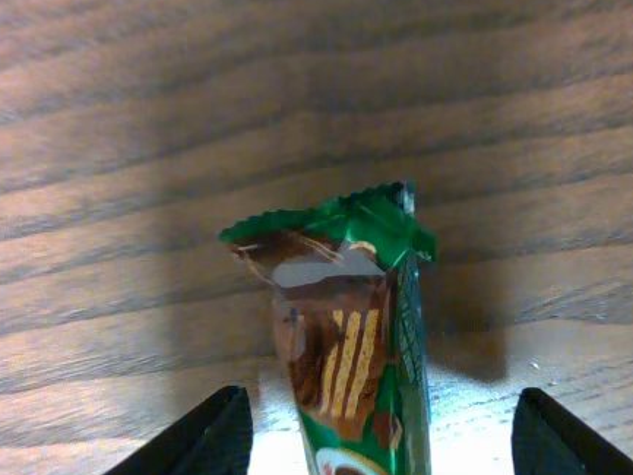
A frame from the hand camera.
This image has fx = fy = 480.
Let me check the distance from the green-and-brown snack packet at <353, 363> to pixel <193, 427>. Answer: About 27 millimeters
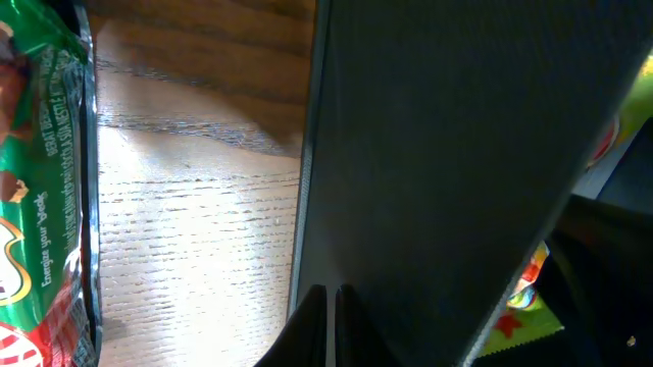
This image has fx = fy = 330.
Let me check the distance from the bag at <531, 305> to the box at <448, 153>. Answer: About 176 millimeters
